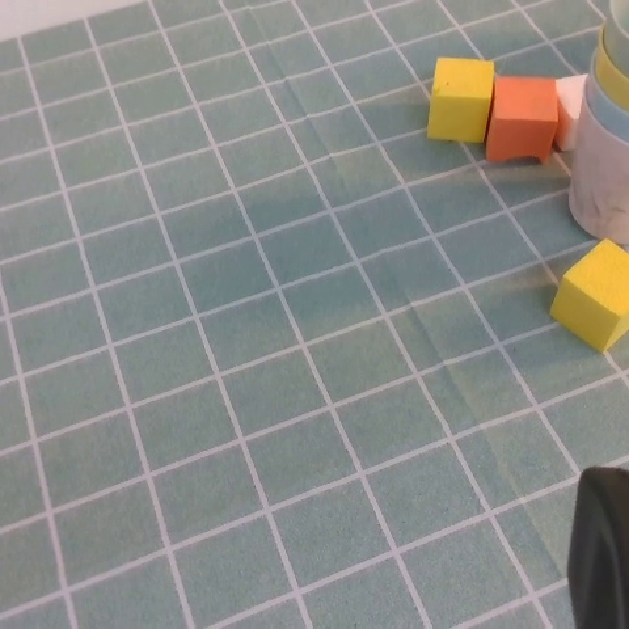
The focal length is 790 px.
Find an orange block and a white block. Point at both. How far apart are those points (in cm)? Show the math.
Orange block: pixel (524, 110), depth ~ 46.7 cm
White block: pixel (571, 85), depth ~ 47.8 cm
Gap in the image plane ~ 3.5 cm
Depth gap = 47.8 - 46.7 = 1.1 cm
Distance = sqrt(gap in the image plane**2 + depth gap**2) = sqrt(3.5**2 + 1.1**2) = 3.7 cm
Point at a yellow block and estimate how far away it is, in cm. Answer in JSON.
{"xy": [607, 291], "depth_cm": 39.8}
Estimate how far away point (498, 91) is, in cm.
47.8
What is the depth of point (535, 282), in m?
0.448
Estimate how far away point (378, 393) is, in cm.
41.2
